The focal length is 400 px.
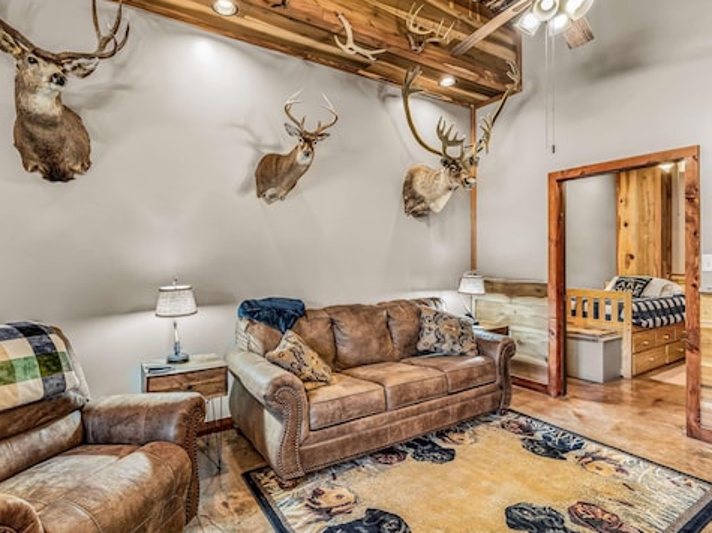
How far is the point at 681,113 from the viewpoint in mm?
3432

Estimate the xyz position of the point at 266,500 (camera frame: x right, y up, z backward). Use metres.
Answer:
(-0.53, -1.35, -2.31)

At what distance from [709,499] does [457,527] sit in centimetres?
152

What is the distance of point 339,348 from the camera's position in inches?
134

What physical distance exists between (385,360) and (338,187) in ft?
5.58

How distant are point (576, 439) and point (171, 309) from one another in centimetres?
313

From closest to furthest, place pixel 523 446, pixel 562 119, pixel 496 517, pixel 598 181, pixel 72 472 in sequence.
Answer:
pixel 72 472 → pixel 496 517 → pixel 523 446 → pixel 562 119 → pixel 598 181

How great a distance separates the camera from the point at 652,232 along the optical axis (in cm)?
713

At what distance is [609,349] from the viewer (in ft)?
15.4

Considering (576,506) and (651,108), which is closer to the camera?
(576,506)

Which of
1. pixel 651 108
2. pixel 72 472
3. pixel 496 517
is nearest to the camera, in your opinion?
pixel 72 472

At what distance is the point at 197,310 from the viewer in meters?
2.87

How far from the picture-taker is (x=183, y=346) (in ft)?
10.2

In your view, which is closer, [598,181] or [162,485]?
[162,485]

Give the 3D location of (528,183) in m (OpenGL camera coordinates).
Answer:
(1.90, 0.93, -4.57)

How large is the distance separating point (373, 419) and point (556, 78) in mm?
3945

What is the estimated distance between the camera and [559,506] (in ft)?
7.65

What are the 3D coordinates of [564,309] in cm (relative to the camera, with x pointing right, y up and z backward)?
(214, -44, -433)

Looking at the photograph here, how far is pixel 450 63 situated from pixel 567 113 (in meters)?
1.32

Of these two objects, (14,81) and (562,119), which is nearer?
(14,81)

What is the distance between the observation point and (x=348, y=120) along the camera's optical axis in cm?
400

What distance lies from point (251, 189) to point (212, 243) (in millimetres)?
582

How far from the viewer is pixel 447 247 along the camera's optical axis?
4864mm
